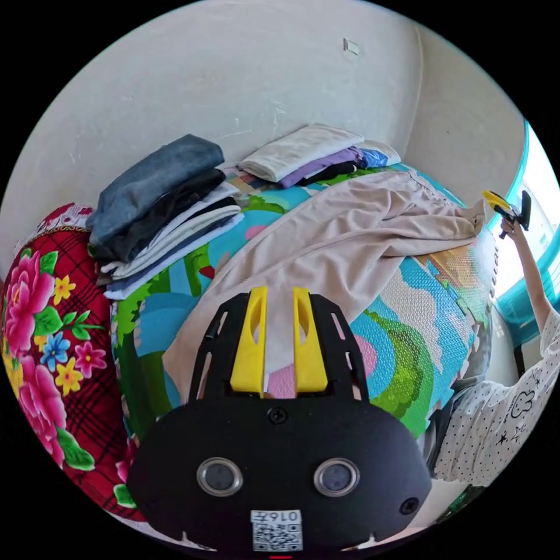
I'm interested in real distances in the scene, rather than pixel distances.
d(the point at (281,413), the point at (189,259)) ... 18 in.
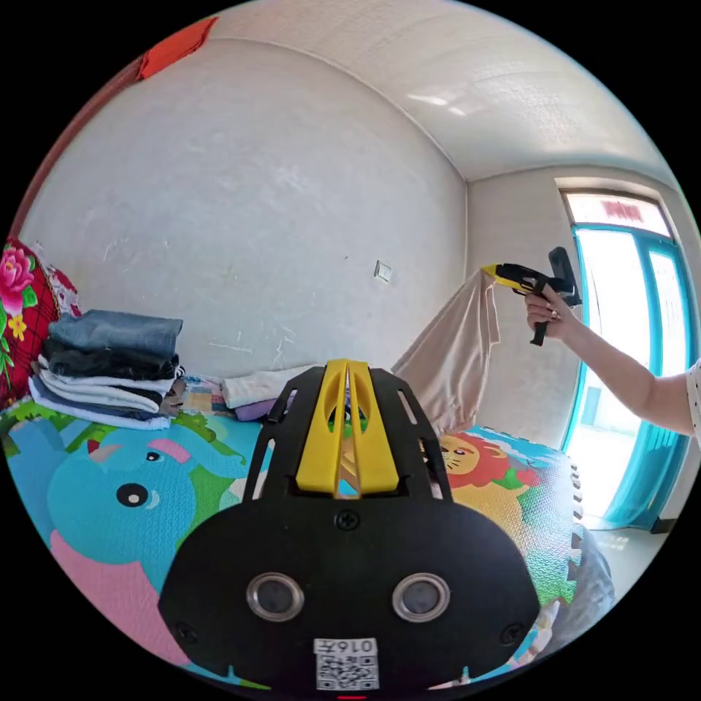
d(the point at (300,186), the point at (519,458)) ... 63 in.
